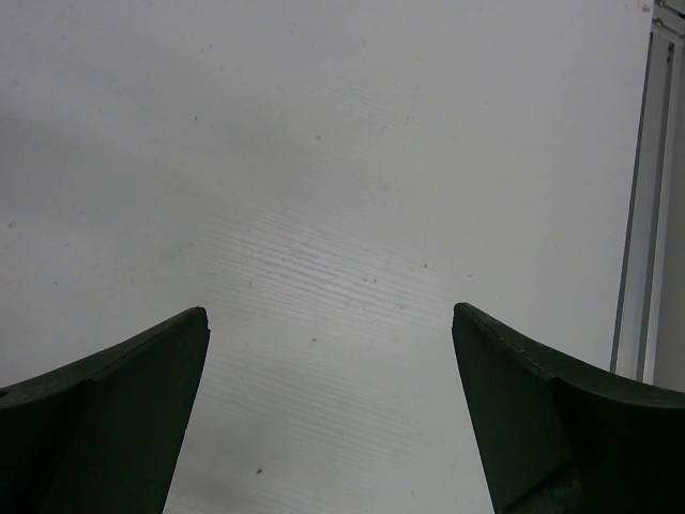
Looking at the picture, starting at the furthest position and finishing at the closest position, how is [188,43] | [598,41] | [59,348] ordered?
1. [598,41]
2. [188,43]
3. [59,348]

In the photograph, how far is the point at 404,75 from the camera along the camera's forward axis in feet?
1.127

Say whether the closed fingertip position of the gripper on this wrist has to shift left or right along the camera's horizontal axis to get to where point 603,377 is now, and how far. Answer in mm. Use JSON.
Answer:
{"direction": "right", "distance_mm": 56}

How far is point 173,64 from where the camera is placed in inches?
11.65

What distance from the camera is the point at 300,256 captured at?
292mm

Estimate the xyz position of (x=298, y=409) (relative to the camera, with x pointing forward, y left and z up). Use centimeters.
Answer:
(27.2, 3.0, -9.6)

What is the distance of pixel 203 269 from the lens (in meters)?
0.274

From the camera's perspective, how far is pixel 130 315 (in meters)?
0.258

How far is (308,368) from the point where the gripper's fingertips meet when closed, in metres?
0.141

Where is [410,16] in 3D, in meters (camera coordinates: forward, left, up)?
(0.358, -0.056, 0.208)

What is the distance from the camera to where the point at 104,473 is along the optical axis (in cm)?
8.5

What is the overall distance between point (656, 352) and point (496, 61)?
11.63 inches

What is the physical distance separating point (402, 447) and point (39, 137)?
1.015 feet

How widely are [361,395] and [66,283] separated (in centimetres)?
19.7

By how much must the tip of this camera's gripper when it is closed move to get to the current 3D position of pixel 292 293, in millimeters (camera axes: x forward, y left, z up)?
(136, 30, -4)

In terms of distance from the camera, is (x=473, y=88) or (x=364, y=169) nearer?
(x=364, y=169)

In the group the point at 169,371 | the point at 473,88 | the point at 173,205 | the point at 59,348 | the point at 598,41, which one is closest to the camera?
the point at 169,371

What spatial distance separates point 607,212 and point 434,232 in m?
0.173

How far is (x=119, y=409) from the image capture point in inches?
3.59

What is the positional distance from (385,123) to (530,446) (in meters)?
0.283

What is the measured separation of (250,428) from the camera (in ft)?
0.860

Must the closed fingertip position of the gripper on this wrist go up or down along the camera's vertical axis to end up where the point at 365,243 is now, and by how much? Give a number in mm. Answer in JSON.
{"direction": "up", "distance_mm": 31}

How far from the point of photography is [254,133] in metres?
0.301

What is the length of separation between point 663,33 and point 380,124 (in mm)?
373

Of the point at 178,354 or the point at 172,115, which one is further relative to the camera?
the point at 172,115

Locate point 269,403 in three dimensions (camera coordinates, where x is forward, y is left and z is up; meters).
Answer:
(0.268, 0.048, -0.091)

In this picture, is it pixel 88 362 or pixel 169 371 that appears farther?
pixel 169 371
